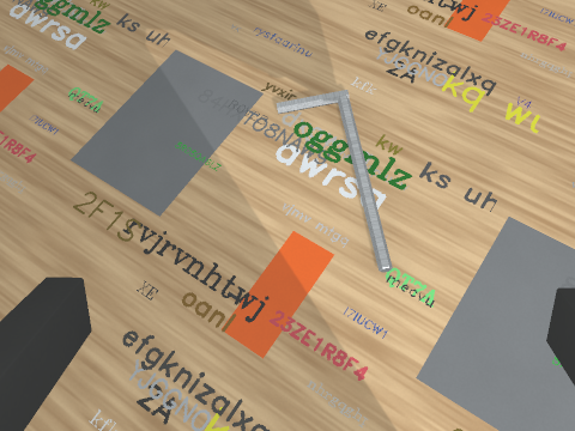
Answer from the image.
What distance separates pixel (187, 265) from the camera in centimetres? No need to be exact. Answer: 22
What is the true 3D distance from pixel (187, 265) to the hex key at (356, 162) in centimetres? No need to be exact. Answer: 8
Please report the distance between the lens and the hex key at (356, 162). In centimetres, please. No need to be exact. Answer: 23
